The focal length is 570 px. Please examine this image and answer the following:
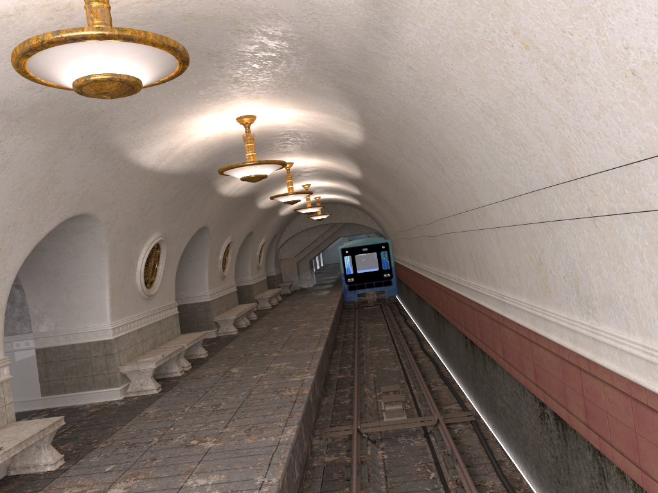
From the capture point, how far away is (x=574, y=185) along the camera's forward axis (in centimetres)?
340

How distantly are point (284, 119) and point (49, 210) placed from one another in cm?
353

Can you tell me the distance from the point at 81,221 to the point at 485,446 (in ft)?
21.0

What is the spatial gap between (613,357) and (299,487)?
4642 mm

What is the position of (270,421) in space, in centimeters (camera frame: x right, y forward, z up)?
(-70, 681, -209)

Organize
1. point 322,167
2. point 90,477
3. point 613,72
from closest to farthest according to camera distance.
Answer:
1. point 613,72
2. point 90,477
3. point 322,167

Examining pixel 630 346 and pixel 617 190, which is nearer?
pixel 617 190

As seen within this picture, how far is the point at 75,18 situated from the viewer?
432 cm

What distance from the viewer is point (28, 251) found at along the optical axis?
21.9 ft

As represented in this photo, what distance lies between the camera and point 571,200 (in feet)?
11.6

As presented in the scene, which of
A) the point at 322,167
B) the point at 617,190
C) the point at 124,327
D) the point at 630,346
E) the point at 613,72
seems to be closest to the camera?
the point at 613,72

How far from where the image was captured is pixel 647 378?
3.14 m

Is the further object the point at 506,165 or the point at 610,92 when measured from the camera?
the point at 506,165

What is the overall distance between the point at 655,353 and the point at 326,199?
21.6 m

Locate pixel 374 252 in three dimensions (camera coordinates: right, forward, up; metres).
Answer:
(1.81, 22.71, -0.24)

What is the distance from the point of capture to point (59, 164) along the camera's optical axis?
20.8 ft

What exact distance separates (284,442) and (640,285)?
408 centimetres

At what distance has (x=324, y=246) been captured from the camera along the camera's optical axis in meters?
30.0

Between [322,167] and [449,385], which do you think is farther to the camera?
[322,167]

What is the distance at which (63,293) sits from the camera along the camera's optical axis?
912 cm

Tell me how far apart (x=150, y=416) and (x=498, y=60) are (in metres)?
6.61

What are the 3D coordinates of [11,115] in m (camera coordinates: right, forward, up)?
(-2.82, 5.06, 1.17)

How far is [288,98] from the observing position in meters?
7.30
